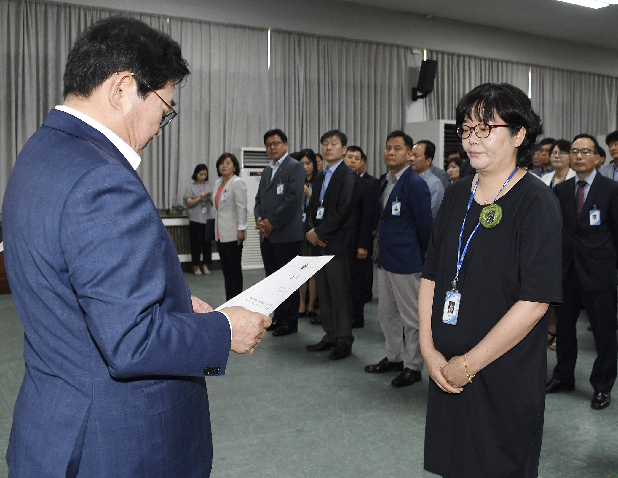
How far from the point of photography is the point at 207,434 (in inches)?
44.1

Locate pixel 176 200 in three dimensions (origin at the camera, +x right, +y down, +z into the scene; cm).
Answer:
(-192, -56, 754)

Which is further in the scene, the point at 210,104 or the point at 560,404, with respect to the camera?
the point at 210,104

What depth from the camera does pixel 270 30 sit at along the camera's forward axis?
7891 millimetres

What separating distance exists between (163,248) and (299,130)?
746cm

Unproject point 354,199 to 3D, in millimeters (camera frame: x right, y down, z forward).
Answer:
(337, -290, 3846)

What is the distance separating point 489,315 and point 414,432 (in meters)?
1.46

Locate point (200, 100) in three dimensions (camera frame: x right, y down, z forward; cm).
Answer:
(-158, -200, 754)

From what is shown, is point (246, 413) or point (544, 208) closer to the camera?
point (544, 208)

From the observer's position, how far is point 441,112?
9.34 metres

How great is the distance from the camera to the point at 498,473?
1369mm

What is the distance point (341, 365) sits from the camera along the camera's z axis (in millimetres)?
3674

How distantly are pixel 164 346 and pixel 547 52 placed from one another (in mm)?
11146

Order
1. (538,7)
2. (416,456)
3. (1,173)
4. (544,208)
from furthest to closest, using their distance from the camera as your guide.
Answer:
(538,7)
(1,173)
(416,456)
(544,208)

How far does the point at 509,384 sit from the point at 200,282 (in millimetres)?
5792

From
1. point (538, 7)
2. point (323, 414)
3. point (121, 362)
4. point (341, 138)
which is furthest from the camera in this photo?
point (538, 7)

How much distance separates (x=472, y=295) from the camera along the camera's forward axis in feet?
4.65

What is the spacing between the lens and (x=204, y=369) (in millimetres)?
943

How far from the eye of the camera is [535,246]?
1.33 meters

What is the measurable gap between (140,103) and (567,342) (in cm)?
301

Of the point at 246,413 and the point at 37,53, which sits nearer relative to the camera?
the point at 246,413

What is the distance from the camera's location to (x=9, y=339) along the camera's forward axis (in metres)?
4.32

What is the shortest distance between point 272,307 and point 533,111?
96 centimetres
